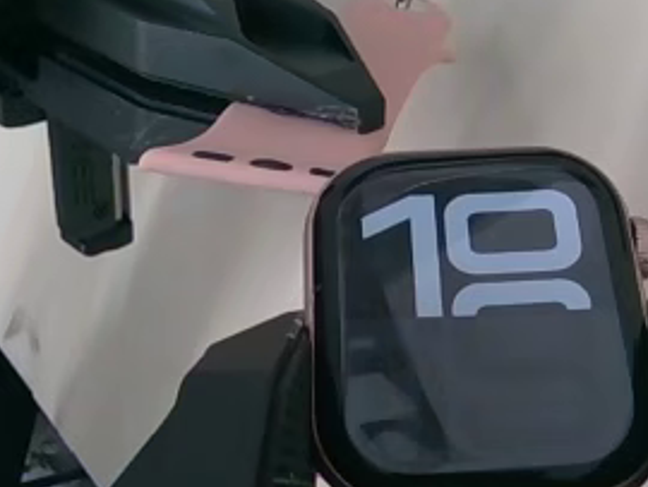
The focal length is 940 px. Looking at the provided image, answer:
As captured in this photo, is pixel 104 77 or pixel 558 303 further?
pixel 104 77

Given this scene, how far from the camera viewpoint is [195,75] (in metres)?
0.124

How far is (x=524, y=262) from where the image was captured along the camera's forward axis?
3.78 inches

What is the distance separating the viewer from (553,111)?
0.648 ft

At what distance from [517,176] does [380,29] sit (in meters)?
0.066

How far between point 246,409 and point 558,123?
13.6 cm

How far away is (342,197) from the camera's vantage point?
10.2cm

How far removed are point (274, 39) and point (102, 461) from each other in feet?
0.782

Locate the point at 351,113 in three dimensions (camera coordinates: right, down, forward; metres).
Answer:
(0.004, -0.017, 0.122)

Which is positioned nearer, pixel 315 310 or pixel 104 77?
pixel 315 310

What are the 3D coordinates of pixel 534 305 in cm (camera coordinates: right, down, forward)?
(2.1, 0.6, 9.4)

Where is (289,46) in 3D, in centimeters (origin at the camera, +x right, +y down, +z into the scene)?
(-0.4, -2.6, 12.8)

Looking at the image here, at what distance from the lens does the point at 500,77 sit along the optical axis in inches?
8.32

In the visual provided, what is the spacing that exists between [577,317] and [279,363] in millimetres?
30

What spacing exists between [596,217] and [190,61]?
5.6 cm

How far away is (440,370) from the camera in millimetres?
92

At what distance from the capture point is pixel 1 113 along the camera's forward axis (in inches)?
6.20

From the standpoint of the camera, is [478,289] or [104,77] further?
[104,77]

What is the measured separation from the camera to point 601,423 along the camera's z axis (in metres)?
0.088

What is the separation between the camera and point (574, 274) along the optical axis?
9.5cm
